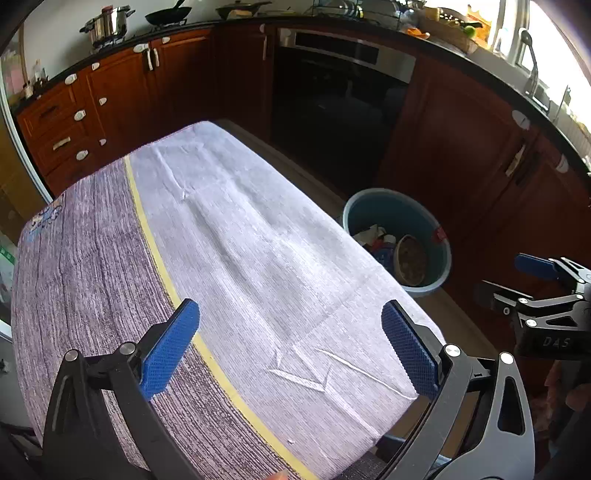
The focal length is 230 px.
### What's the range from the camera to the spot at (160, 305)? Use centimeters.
21.5

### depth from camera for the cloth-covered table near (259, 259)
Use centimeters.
26.0

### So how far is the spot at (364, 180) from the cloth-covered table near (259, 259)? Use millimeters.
650

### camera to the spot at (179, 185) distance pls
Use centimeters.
32.9

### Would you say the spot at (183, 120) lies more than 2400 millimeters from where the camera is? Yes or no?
No.

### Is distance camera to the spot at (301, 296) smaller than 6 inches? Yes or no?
No.

